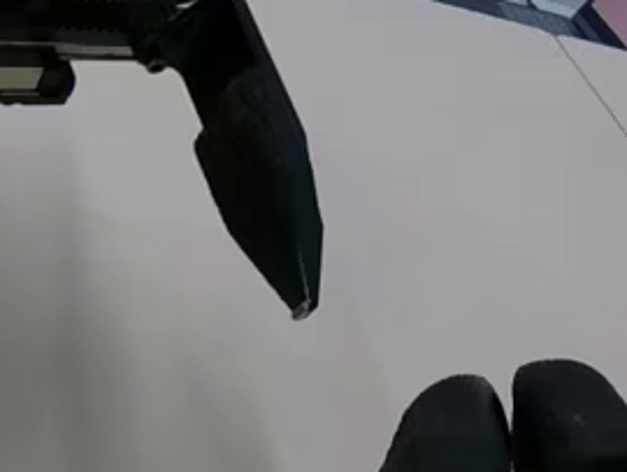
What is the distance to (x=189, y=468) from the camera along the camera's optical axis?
25.9cm

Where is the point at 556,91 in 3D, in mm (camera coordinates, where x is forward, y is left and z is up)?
(584, -156, 92)

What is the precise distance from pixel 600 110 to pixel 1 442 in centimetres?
44.2

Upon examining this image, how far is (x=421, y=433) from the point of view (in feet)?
0.25

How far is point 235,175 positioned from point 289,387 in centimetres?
11.5

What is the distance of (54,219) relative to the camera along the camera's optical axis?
33.8 cm

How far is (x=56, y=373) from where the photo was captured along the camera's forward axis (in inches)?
10.91

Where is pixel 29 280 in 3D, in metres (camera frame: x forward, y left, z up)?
(0.308, 0.092, -0.015)

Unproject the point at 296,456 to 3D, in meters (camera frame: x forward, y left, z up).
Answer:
(0.273, 0.005, -0.067)

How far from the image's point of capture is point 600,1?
1098 mm

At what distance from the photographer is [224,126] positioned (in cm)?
20.0

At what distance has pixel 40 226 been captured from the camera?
0.33m

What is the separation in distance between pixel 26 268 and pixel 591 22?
93.1 centimetres

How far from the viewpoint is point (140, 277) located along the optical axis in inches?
12.71

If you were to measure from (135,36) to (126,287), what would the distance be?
0.412ft

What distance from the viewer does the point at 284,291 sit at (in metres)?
0.19
